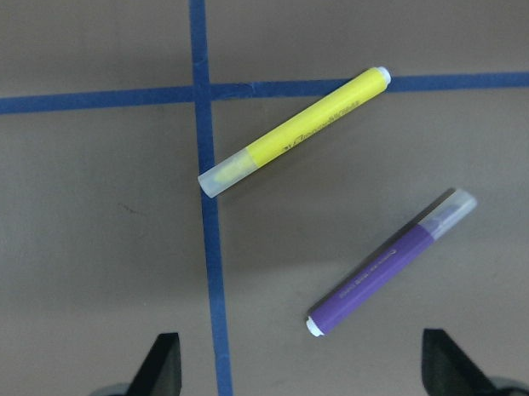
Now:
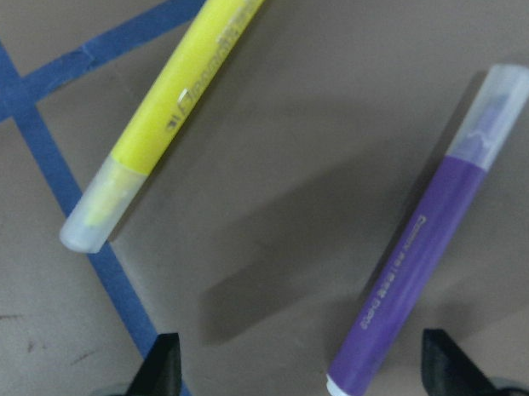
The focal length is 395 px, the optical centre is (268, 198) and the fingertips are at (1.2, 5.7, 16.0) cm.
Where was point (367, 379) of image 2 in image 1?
[333, 326]
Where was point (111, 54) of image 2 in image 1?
[265, 94]
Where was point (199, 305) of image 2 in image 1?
[252, 251]
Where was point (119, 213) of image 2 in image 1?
[235, 181]
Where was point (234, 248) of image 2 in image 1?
[284, 227]
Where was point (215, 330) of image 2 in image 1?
[254, 267]
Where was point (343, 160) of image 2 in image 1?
[363, 204]
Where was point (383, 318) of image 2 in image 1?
[353, 296]
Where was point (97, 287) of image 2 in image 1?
[198, 217]
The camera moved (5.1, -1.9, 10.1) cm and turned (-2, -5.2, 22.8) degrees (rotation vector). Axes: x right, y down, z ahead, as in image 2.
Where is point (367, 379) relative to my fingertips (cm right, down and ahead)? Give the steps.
Match in image 1: (333, 326)
Lens distortion: small
With the camera's turn undone = (333, 326) rotated by (2, 5.2, -22.8) degrees = (412, 272)
Shift in y = 272 - 379 = -107 px
Pixels from centre = 272 - 198 = 74 px
Depth = (focal length × move down - pixels from centre × move ahead) / shift = (395 × (-1.9) - 74 × 10.1) / (-107) = (-750.5 - 747.4) / (-107) = -1497.9 / (-107) = 14.0 cm
Right of the camera = (x - centre x) × depth / focal length = (367 - 268) × 14.0 / 395 = 3.5 cm
Down from the camera = (y - centre y) × depth / focal length = (379 - 198) × 14.0 / 395 = 6.4 cm
Offset = (right, down, depth) - fingertips = (3.5, 6.4, 14.0) - (1.2, 5.7, 16.0) = (2.3, 0.7, -2.0) cm
Between the fingers? maybe
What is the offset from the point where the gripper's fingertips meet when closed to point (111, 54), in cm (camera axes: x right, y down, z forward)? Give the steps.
Match in image 1: (265, 94)
Lens distortion: small
With the camera's turn undone = (265, 94) rotated by (2, 5.2, -22.8) degrees = (257, 82)
Shift in x = 257 - 111 = 146 px
Pixels from centre = 257 - 268 = -11 px
Depth = (focal length × move right - pixels from centre × move ahead) / shift = (395 × 5.1 - (-11) × 10.1) / 146 = (2014.5 - (-111.1)) / 146 = 2125.6 / 146 = 14.6 cm
Right of the camera = (x - centre x) × depth / focal length = (111 - 268) × 14.6 / 395 = -5.8 cm
Down from the camera = (y - centre y) × depth / focal length = (54 - 198) × 14.6 / 395 = -5.3 cm
Offset = (right, down, depth) - fingertips = (-5.8, -5.3, 14.6) - (1.2, 5.7, 16.0) = (-7.0, -11.0, -1.4) cm
Between the fingers? no
